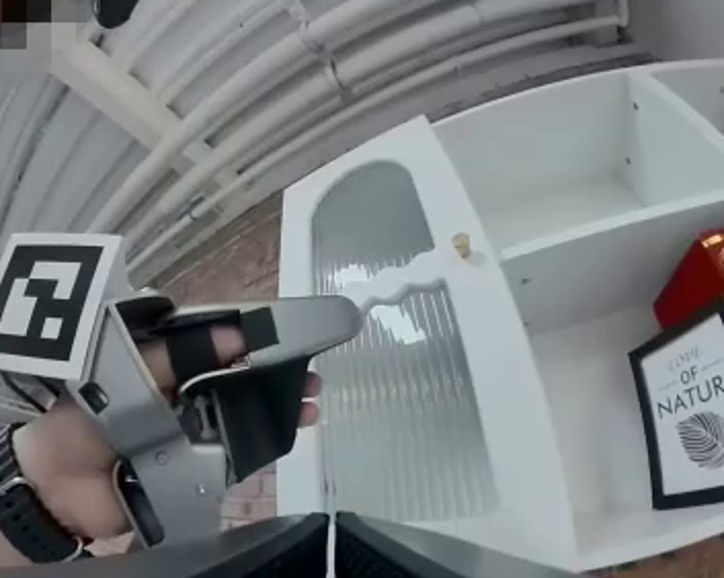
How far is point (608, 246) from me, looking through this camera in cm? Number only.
33
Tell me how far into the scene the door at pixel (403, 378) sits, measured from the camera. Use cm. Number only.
32
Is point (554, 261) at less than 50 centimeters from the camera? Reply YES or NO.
YES
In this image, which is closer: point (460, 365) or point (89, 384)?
point (89, 384)
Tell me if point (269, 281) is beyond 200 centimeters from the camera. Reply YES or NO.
NO
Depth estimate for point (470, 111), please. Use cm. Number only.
51
